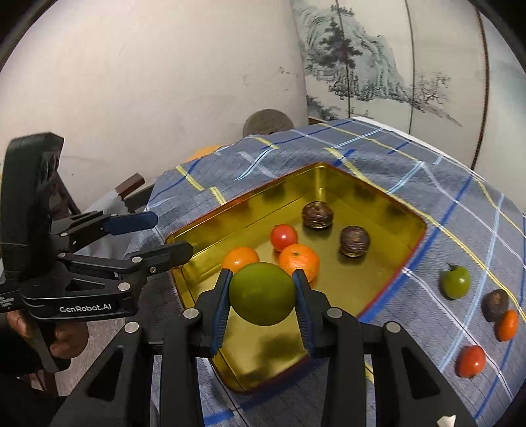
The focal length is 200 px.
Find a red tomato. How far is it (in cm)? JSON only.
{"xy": [283, 236], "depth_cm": 21.3}
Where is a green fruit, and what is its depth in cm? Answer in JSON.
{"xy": [262, 292], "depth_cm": 9.3}
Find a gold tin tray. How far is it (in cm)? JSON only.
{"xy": [254, 353], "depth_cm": 15.2}
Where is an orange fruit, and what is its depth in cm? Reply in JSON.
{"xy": [296, 255], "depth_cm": 18.3}
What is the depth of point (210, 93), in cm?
129.2
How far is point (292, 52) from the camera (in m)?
1.25
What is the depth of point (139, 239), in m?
0.26
